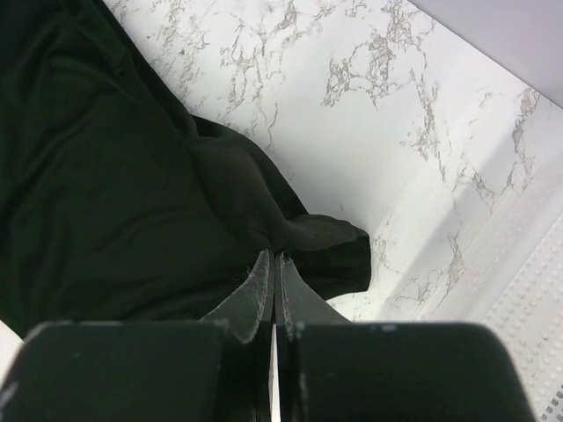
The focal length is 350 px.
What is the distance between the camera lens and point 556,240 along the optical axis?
0.352 meters

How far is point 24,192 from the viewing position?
0.332 meters

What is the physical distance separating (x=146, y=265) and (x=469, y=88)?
37.2 centimetres

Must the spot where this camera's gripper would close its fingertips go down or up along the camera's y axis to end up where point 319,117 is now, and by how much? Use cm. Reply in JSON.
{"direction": "up", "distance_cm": 11.6}

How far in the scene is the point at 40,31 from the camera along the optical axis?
325 mm

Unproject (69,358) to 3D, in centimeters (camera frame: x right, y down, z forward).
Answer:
(-2.0, 1.4, 3.2)

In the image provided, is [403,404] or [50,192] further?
[50,192]

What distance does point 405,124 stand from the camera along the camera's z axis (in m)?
0.348

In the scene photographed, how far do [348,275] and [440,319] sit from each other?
10.8 cm

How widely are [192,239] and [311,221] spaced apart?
119 millimetres

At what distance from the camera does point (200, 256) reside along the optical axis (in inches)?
13.39

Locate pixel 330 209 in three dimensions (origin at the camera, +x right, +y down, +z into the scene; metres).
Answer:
(0.051, -0.002, 0.347)

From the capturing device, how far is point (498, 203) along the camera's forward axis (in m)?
0.351

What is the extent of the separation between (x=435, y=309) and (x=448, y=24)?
0.290 meters

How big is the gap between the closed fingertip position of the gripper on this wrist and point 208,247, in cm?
20.4

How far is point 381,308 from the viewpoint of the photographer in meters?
0.348

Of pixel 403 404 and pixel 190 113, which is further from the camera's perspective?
pixel 190 113

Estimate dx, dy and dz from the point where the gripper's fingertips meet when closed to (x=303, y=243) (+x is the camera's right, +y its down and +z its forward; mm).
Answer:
(22, 5, 139)

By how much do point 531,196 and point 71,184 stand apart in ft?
1.529

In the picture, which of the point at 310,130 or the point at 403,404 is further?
the point at 310,130

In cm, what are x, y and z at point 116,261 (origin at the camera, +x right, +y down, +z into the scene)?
(-16.0, 4.9, 33.6)

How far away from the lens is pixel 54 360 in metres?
0.032

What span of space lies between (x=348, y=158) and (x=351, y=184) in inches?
1.02

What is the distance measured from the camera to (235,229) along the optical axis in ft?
1.018

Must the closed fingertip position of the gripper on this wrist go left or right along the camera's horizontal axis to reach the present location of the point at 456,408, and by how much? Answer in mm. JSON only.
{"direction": "right", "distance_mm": 17}
